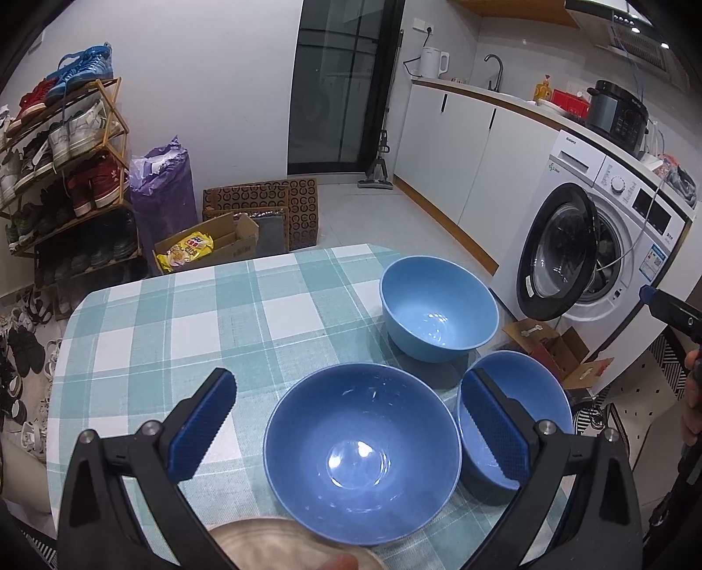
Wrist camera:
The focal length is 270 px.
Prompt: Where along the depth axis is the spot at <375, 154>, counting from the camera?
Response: 69.1 inches.

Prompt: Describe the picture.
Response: Three blue bowls sit on a checked tablecloth between two gripper fingers, with a shoe rack, a washing machine and a kitchen counter in the background.

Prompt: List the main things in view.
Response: blue bowls, table, shoe rack, washing machine, kettle, cardboard boxes

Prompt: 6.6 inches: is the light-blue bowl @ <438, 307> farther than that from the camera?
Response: Yes.

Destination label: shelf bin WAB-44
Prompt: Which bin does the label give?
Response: WAB-44

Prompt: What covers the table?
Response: a green and white checked tablecloth

